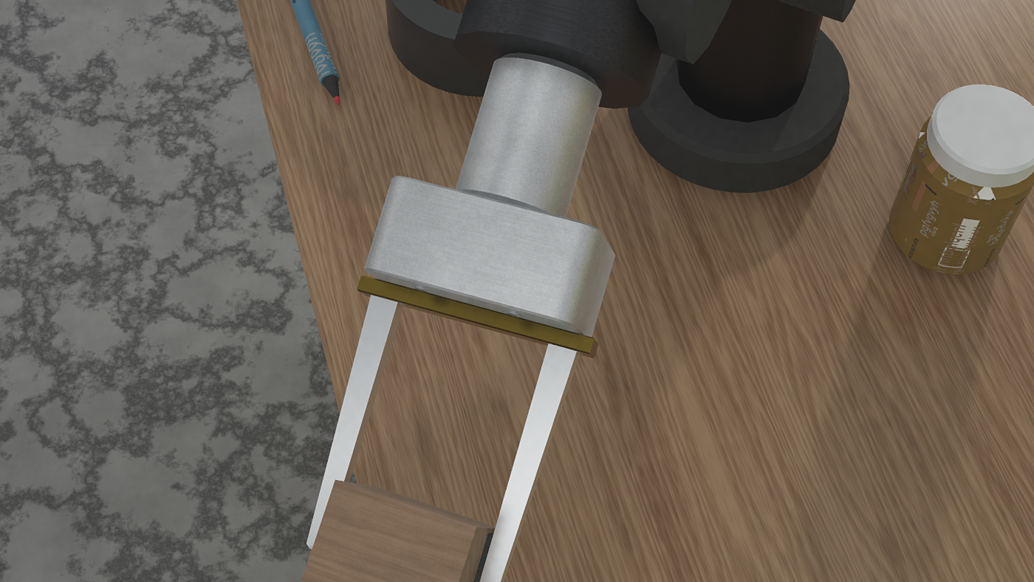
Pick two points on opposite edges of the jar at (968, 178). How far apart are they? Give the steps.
Actual size ≈ 10.6 cm
Endpoints: (934, 270), (1003, 88)
Apparent size = √((1003 − 934)² + (270 − 88)²) = 195 px
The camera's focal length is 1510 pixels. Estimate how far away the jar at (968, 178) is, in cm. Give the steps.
Depth = focal length × actual size ÷ apparent size = 1510 × 10.6 ÷ 195 = 82.1 cm
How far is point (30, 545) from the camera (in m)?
1.435
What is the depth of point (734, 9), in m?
0.779
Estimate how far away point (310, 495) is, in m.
1.466
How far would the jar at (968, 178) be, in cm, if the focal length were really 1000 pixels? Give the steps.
Depth = focal length × actual size ÷ apparent size = 1000 × 10.6 ÷ 195 = 54.4 cm
